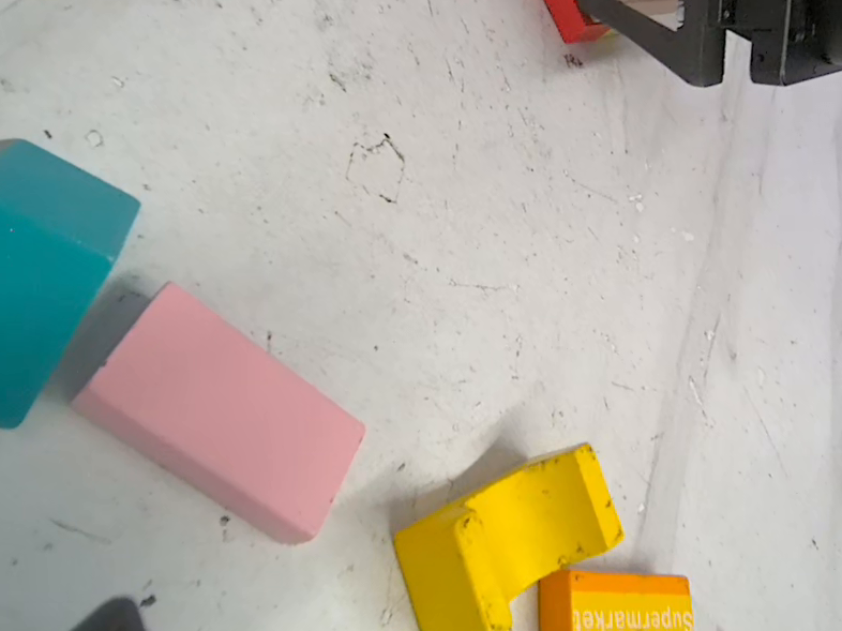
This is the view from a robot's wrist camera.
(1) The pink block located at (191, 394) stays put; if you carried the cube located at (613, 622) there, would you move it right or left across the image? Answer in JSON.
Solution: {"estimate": "left"}
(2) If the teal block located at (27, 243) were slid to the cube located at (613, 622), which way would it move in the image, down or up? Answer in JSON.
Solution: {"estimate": "down"}
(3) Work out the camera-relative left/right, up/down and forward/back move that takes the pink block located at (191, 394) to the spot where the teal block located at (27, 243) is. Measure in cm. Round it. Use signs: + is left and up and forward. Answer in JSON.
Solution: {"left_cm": 2, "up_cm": 3, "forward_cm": -2}
